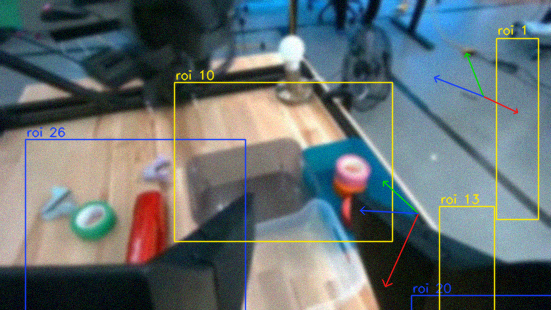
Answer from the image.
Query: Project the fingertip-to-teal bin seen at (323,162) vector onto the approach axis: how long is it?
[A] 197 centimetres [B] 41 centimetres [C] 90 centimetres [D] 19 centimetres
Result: B
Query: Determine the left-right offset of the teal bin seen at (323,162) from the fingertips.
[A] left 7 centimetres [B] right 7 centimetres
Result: B
